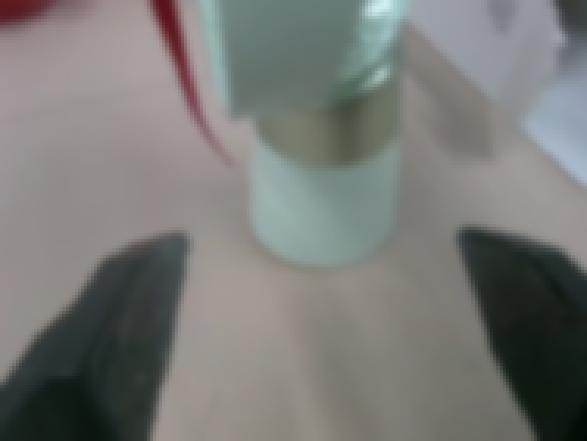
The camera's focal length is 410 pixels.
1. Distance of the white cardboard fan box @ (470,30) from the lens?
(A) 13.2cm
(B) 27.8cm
(B) 27.8cm
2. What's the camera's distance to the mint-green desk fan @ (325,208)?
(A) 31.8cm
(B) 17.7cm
(B) 17.7cm
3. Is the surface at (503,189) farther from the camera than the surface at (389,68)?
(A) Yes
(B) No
(A) Yes
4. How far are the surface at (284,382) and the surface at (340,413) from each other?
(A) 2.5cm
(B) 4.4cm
(A) 2.5cm
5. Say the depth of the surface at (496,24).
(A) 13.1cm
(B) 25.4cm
(B) 25.4cm
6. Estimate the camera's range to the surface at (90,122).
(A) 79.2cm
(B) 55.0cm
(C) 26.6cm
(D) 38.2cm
(C) 26.6cm
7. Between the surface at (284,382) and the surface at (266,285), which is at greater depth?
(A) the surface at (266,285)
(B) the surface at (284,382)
(A) the surface at (266,285)
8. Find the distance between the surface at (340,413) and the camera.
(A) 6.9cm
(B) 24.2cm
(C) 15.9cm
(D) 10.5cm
(C) 15.9cm
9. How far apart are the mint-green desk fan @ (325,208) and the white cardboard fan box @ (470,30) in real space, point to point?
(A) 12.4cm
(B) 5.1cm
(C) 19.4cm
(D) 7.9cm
(C) 19.4cm
